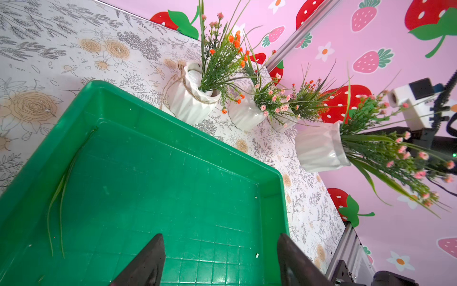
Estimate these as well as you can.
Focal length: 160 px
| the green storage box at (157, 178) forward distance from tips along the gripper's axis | 14.5 cm |
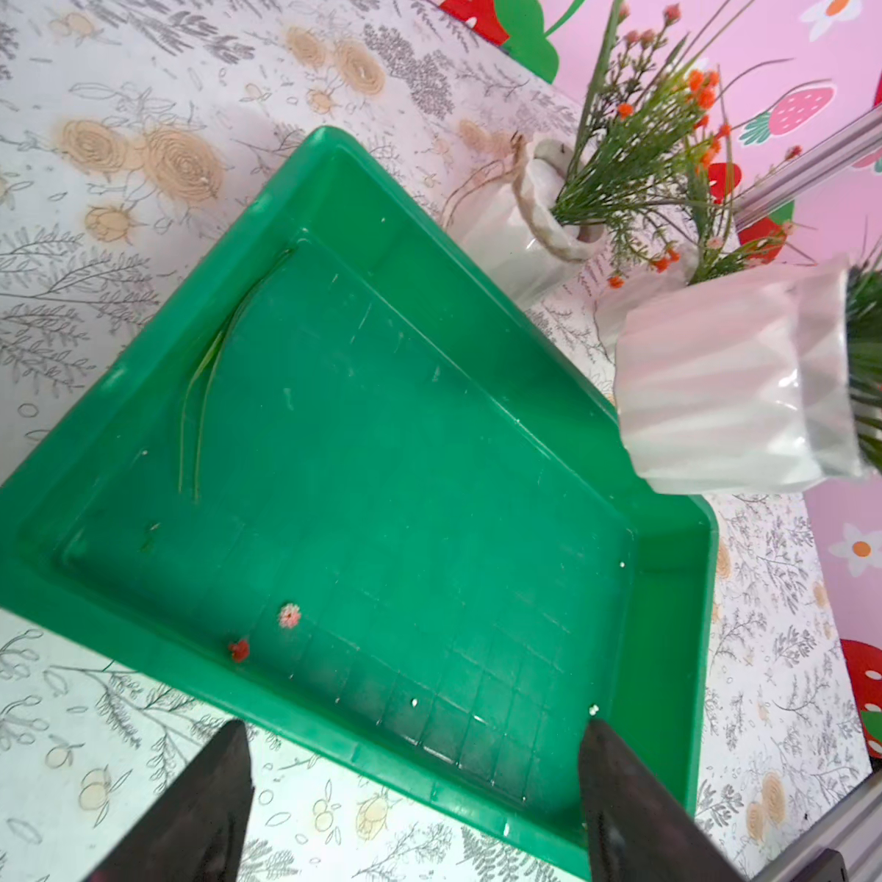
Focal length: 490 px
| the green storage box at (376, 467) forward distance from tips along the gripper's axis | 19.2 cm |
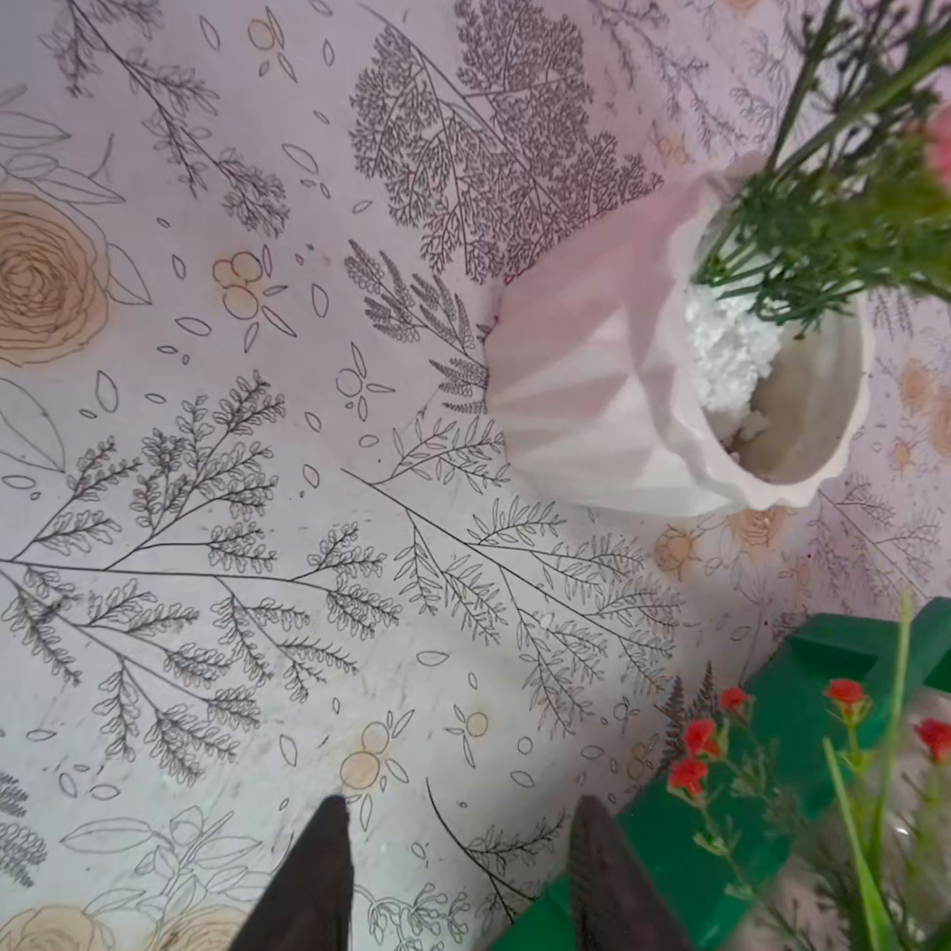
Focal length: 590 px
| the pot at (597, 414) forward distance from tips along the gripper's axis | 8.4 cm |
